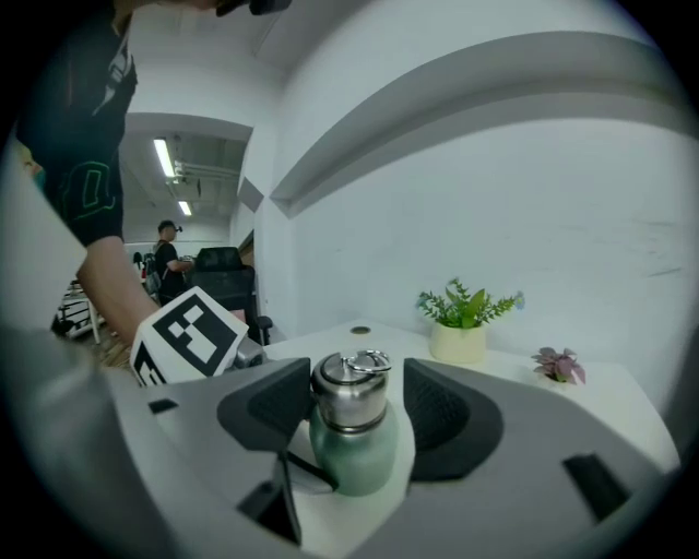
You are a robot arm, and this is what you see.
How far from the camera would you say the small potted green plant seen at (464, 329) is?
About 28.9 cm.
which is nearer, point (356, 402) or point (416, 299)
Point (356, 402).
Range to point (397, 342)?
About 42.9 cm.
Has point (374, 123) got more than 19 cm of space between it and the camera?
Yes.
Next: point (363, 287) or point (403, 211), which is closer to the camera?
Point (403, 211).
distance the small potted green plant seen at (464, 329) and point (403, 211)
About 38.2 cm.
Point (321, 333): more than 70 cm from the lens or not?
No.
